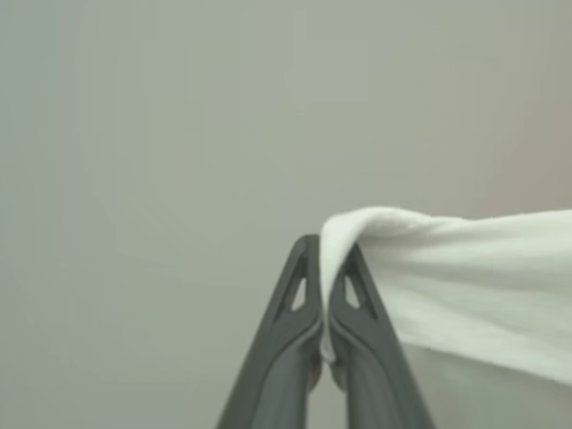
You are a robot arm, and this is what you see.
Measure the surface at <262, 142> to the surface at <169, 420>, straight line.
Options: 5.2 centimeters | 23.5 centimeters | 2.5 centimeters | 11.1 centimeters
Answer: 23.5 centimeters
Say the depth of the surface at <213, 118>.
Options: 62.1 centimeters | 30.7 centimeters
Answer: 30.7 centimeters
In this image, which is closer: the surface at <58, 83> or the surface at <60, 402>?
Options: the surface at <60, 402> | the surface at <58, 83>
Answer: the surface at <58, 83>
